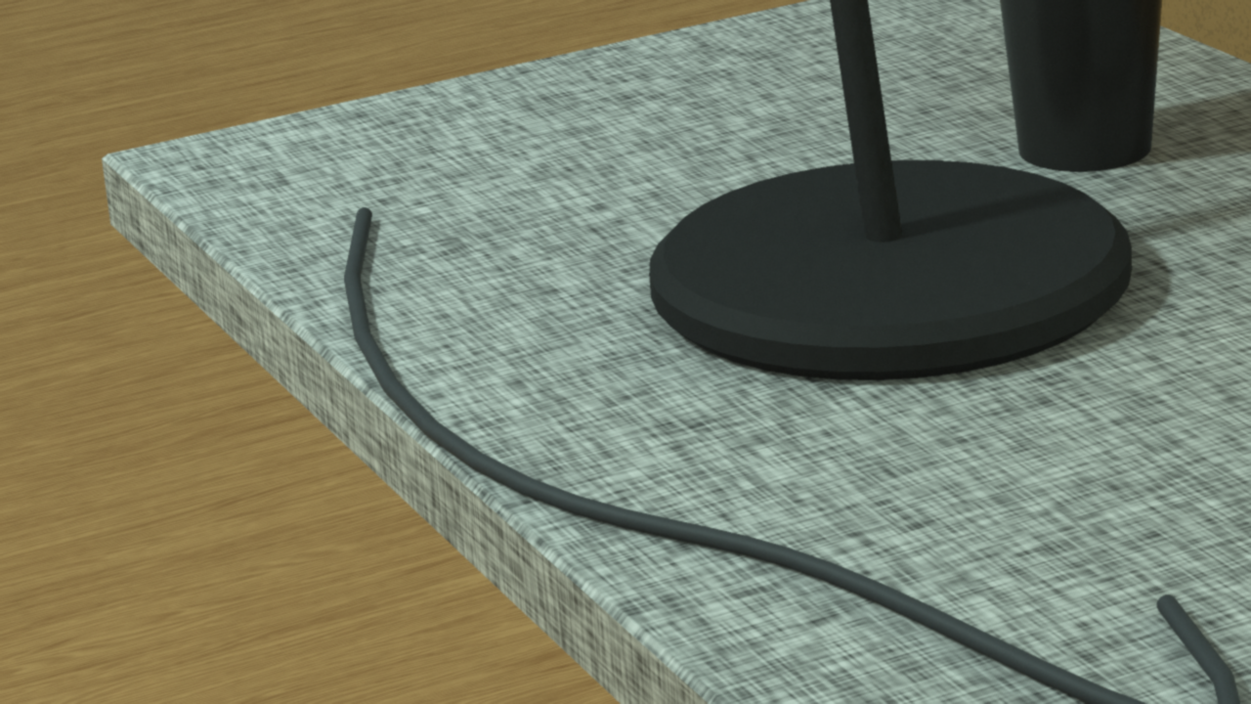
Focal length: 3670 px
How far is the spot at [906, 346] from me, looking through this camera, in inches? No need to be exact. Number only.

43

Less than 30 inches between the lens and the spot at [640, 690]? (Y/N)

N.

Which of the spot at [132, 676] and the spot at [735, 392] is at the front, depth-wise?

spot at [735, 392]

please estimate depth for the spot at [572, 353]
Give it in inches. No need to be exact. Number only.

45

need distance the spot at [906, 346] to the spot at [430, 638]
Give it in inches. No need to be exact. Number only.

58

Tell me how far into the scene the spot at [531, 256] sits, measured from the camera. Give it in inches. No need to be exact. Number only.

48

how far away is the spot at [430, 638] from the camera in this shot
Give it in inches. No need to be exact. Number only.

100

